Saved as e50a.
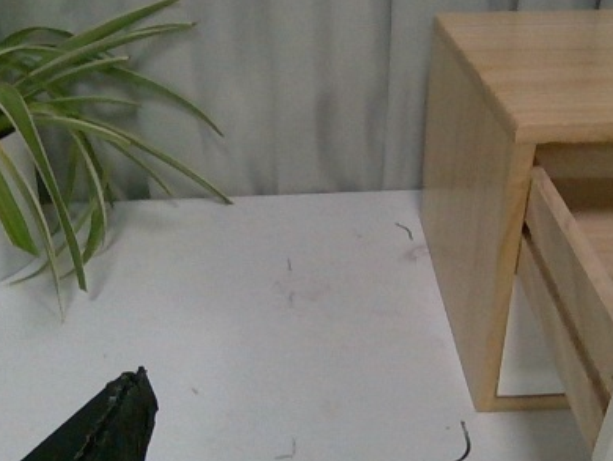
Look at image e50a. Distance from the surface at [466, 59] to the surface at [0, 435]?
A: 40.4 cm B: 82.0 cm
A
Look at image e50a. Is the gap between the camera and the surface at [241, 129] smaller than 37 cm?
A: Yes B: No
B
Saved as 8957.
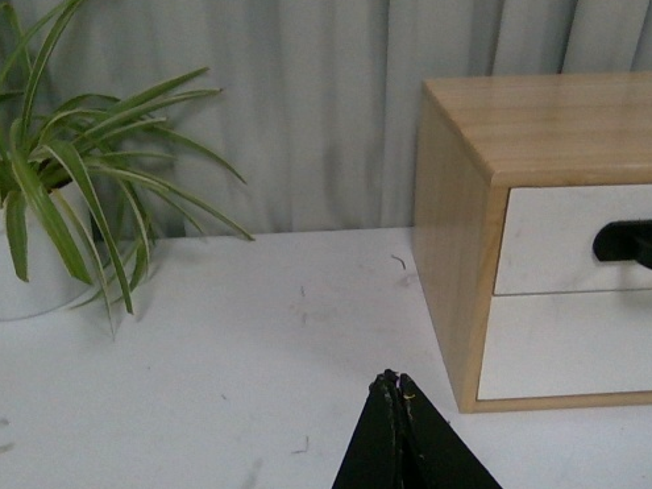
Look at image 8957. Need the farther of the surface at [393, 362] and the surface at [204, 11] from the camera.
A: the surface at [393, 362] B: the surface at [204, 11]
B
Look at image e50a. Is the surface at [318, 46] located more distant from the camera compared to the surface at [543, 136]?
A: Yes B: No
A
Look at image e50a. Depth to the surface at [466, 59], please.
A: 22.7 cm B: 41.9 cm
B
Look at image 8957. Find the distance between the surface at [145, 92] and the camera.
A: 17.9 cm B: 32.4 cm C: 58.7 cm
C
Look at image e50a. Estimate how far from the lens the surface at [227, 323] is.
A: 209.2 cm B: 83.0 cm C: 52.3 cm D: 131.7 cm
C
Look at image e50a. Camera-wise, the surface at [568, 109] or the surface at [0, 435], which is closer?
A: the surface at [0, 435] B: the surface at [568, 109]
B
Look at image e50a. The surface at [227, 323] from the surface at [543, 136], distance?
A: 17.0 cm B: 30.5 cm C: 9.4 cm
B
